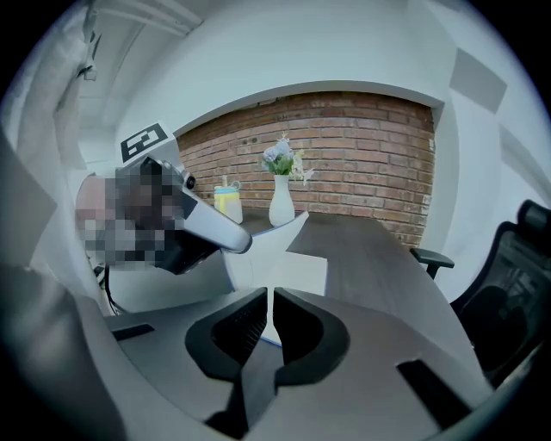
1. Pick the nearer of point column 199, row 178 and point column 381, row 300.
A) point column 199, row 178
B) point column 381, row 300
B
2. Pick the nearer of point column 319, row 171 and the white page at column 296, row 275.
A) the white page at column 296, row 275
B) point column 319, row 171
A
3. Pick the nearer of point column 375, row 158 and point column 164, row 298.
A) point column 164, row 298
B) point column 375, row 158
A
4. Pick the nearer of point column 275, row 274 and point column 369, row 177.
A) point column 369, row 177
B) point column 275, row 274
B
